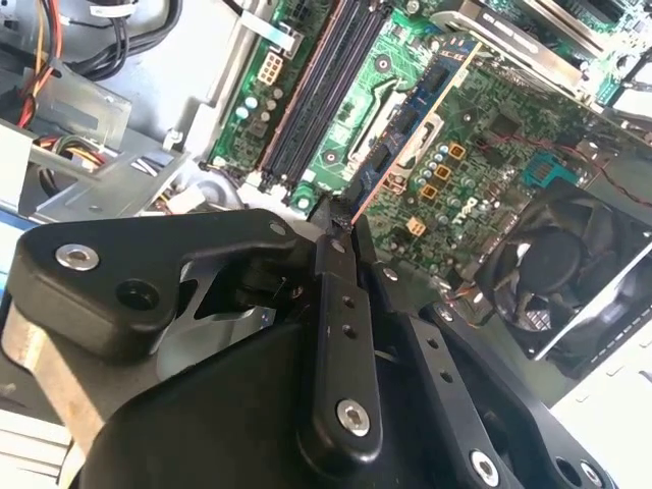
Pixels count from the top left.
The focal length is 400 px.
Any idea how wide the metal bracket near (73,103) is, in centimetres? 3.5 cm
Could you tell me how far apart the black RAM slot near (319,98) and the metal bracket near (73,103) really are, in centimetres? 15.5 cm
